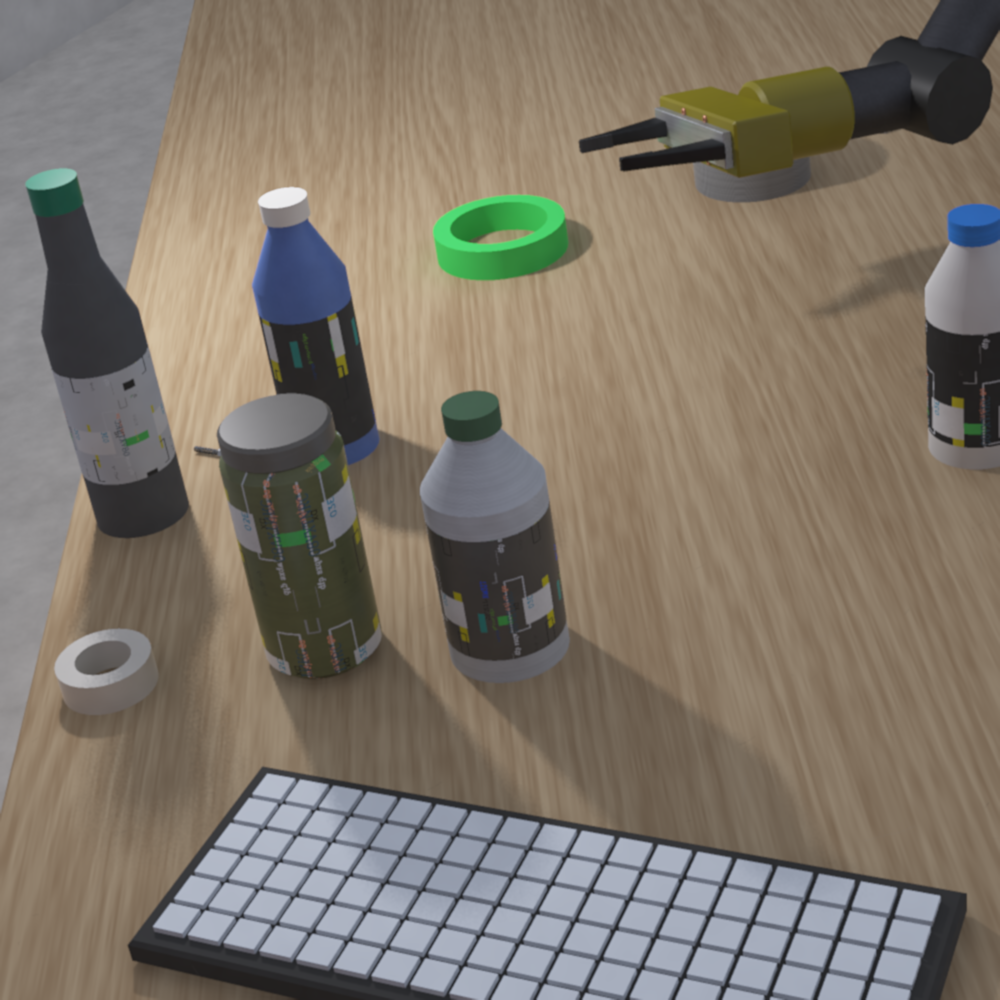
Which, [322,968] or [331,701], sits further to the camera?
[331,701]

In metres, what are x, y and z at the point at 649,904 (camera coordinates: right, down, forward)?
(0.067, 0.181, 0.877)

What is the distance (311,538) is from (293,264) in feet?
0.80

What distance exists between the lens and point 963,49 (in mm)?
1340

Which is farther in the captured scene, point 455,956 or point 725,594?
point 725,594

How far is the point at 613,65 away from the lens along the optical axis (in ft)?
6.02

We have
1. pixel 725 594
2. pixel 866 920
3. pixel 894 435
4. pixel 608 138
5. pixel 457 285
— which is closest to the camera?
pixel 866 920

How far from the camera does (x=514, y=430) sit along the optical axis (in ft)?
4.21

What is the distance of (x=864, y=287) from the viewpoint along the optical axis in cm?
138.6

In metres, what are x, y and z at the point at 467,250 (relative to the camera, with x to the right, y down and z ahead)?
(-0.024, -0.188, 1.472)

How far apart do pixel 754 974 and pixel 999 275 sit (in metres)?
0.47

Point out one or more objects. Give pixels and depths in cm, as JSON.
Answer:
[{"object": "keyboard", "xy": [525, 909], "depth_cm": 88.3}, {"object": "jar", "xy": [299, 535], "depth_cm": 102.3}]

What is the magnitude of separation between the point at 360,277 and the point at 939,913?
81.0 cm

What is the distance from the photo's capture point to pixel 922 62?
4.360 feet

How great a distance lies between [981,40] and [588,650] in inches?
22.13

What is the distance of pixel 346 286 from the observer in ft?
4.03

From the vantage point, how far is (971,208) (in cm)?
111.8

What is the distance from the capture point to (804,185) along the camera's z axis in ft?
5.08
